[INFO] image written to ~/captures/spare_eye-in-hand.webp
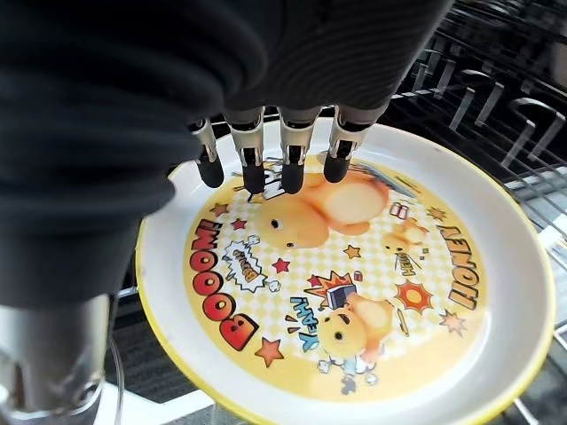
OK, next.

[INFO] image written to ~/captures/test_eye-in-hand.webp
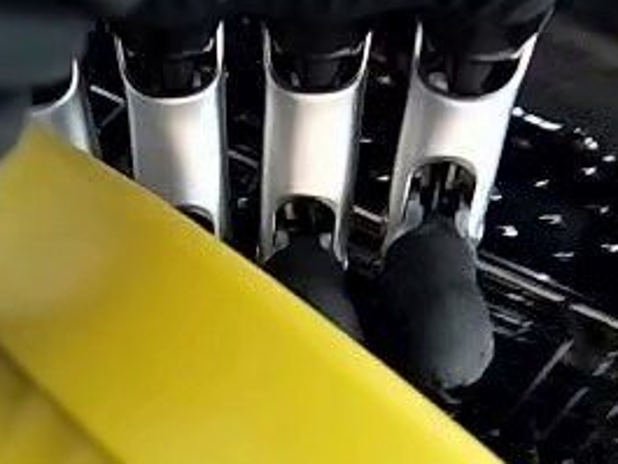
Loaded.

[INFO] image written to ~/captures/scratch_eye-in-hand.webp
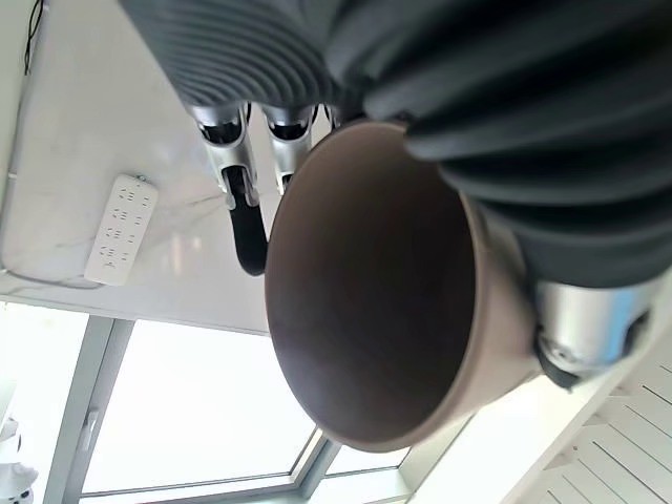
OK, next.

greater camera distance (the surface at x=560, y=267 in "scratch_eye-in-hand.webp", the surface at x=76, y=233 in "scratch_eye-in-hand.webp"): surface at x=76, y=233 in "scratch_eye-in-hand.webp"
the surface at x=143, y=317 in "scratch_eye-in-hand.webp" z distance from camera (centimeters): 74.9
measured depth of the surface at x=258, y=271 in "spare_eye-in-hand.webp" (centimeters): 13.7
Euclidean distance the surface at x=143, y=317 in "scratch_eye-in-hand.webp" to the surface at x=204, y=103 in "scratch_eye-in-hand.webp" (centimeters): 79.4
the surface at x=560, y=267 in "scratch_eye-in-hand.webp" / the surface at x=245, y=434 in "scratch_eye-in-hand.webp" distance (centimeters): 188.4
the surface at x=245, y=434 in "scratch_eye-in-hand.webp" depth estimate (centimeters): 166.9
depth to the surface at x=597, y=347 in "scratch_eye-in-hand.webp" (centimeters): 7.2
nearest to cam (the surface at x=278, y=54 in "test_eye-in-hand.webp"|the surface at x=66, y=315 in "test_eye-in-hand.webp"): surface at x=66, y=315 in "test_eye-in-hand.webp"
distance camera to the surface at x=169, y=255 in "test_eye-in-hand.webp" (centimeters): 9.5
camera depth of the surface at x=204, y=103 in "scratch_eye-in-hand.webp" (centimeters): 8.9
